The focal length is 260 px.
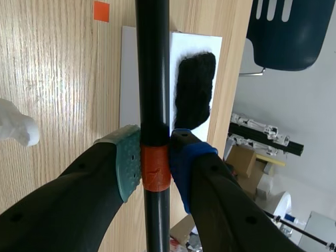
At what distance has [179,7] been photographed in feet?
1.239

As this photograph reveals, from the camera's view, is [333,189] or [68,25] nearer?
[68,25]

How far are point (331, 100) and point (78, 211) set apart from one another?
209.9cm

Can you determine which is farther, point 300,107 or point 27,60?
point 300,107

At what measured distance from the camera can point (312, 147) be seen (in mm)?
2003

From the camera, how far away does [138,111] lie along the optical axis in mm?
324

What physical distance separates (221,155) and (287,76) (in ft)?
4.931

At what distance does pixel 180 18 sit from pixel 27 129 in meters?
0.275

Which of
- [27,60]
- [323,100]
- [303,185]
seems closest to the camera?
[27,60]

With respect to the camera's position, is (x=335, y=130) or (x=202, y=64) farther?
(x=335, y=130)

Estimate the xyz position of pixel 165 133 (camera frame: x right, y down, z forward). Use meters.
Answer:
(-0.001, 0.003, 0.120)

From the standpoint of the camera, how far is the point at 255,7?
980 mm

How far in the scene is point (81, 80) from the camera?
0.957ft

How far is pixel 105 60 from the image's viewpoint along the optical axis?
1.010ft

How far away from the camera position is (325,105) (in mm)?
1822

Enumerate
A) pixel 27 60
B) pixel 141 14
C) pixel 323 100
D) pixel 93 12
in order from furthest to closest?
1. pixel 323 100
2. pixel 93 12
3. pixel 27 60
4. pixel 141 14

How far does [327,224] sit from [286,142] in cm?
101.8

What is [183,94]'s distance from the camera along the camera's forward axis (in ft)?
1.002

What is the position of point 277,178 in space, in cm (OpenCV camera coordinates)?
(100.1, 48.3, 233.1)

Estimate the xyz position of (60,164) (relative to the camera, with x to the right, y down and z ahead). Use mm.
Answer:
(-124, 44, 304)

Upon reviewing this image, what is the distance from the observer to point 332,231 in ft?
6.939

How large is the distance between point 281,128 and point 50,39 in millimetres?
2112

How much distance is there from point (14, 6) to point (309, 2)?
36.44 inches
